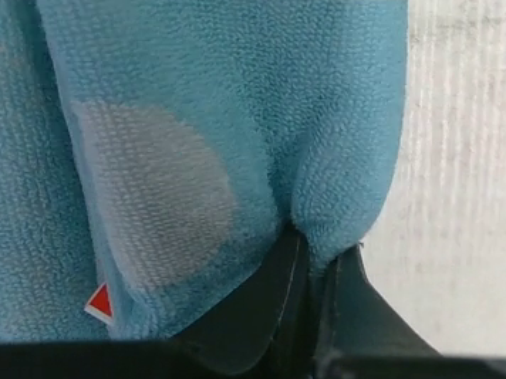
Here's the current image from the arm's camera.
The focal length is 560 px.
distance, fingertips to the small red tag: 56 millimetres
